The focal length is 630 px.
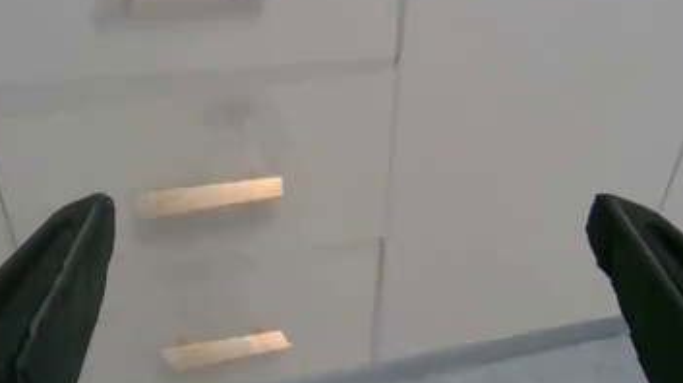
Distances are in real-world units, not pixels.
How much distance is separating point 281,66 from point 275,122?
0.190 ft

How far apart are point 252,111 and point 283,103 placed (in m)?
0.032

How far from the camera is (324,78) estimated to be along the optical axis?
63.1cm

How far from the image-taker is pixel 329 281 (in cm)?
76.4

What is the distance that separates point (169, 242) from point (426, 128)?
30.3 centimetres

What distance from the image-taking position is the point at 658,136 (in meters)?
0.820

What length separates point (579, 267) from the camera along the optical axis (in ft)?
2.958

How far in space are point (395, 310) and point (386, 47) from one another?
0.355 m

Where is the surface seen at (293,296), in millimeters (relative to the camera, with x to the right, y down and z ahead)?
(-59, 128, 758)

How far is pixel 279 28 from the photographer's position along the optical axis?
0.590m

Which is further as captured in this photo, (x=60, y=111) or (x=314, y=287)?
(x=314, y=287)

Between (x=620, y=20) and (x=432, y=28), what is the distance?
0.734ft

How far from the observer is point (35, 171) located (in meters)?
0.573

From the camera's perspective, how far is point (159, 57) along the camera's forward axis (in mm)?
564

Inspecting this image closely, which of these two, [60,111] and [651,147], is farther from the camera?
[651,147]

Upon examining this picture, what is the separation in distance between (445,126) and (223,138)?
24.5cm

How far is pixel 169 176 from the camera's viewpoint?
626mm

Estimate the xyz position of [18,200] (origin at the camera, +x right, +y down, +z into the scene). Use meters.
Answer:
(-0.304, 0.008, 0.580)

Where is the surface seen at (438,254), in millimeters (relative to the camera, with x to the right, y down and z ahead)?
(120, 80, 800)

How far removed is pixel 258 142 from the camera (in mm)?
639
